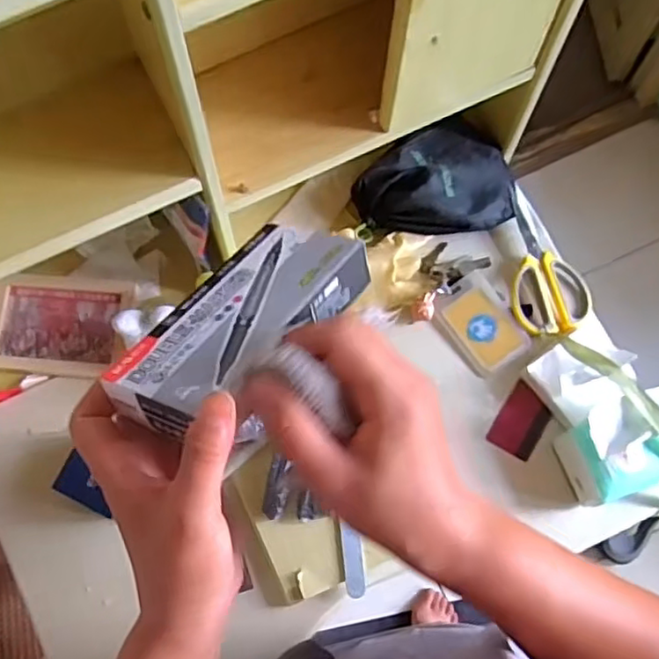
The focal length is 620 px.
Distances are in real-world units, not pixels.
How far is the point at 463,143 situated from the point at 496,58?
0.576ft

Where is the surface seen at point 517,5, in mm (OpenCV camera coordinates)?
(162, -270, 620)

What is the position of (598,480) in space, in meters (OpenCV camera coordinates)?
(0.286, 0.168, 0.657)

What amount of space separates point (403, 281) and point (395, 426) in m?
0.53

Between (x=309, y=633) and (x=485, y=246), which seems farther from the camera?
(x=485, y=246)

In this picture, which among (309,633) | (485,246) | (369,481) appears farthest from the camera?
(485,246)

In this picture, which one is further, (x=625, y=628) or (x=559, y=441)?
(x=559, y=441)

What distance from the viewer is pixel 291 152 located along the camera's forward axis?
2.215 ft

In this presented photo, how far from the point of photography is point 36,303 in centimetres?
76.5

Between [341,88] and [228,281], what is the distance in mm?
416

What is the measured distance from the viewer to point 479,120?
85.1cm

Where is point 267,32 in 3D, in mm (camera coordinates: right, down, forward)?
(-65, -285, 694)

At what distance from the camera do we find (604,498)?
2.134 ft

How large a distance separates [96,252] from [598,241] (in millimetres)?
1789

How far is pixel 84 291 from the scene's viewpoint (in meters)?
0.77

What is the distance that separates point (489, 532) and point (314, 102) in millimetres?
526

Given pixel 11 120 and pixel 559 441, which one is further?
pixel 559 441

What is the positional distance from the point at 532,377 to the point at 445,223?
212mm

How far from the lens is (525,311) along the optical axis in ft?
2.58

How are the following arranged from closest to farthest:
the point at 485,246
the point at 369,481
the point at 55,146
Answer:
the point at 369,481 < the point at 55,146 < the point at 485,246

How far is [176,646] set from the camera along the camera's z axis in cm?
27.2

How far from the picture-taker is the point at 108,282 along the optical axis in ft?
2.54

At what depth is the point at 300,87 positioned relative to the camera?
2.302 ft
